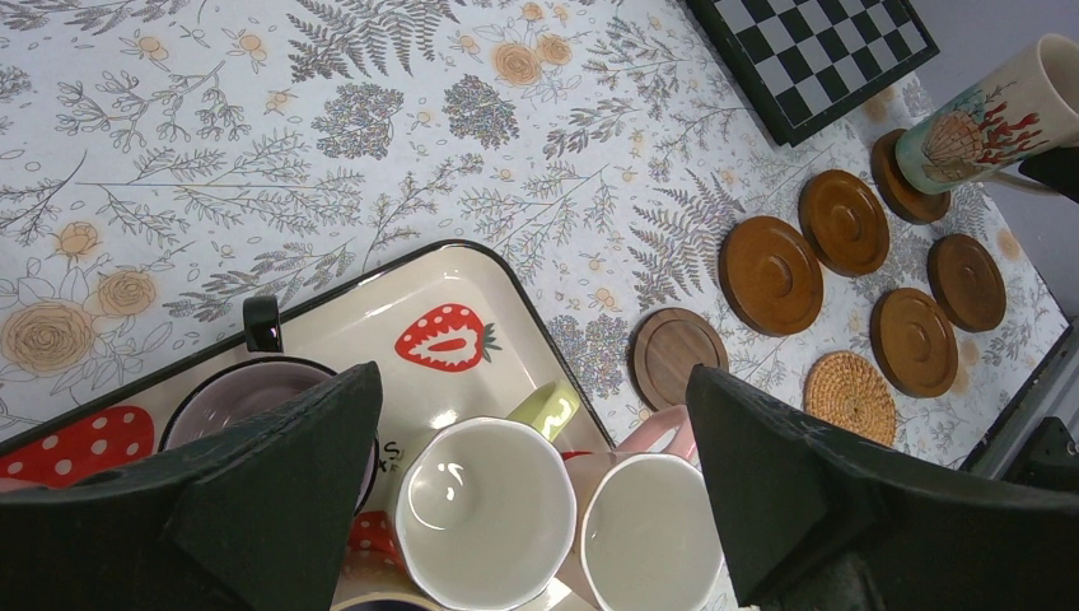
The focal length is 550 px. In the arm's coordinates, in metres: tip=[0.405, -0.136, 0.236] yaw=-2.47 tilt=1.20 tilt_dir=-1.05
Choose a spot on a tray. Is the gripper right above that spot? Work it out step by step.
Tray: at (346, 330)
Going straight down, the gripper lands at: (413, 436)
Offset right in the picture ≈ -0.046 m
Offset up in the picture ≈ 0.064 m
Picture right, in the arm's axes = (cos(yaw), sin(yaw)) = (cos(-2.47), sin(-2.47)) = (-0.783, -0.622)
Picture up, in the arm's axes = (-sin(yaw), cos(yaw)) = (0.622, -0.783)
Move = offset right × picture right + offset up × picture up = -0.046 × (-0.783, -0.622) + 0.064 × (0.622, -0.783) = (0.076, -0.022) m
Target = tip + move = (0.405, -0.136) + (0.076, -0.022) = (0.481, -0.158) m
Distance to move = √(0.076² + (-0.022)²) = 0.079 m
Lined up (within 0.02 m)? 0.079 ≥ 0.02, so no
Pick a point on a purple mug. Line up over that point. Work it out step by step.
Purple mug: at (264, 381)
Going straight down, the gripper lands at: (413, 436)
Offset right in the picture ≈ -0.082 m
Offset up in the picture ≈ 0.018 m
Picture right, in the arm's axes = (cos(yaw), sin(yaw)) = (cos(-2.47), sin(-2.47)) = (-0.783, -0.622)
Picture up, in the arm's axes = (-sin(yaw), cos(yaw)) = (0.622, -0.783)
Move = offset right × picture right + offset up × picture up = -0.082 × (-0.783, -0.622) + 0.018 × (0.622, -0.783) = (0.075, 0.037) m
Target = tip + move = (0.405, -0.136) + (0.075, 0.037) = (0.480, -0.099) m
Distance to move = √(0.075² + 0.037²) = 0.084 m
Lined up before moving (within 0.02 m)? 0.084 ≥ 0.02, so no
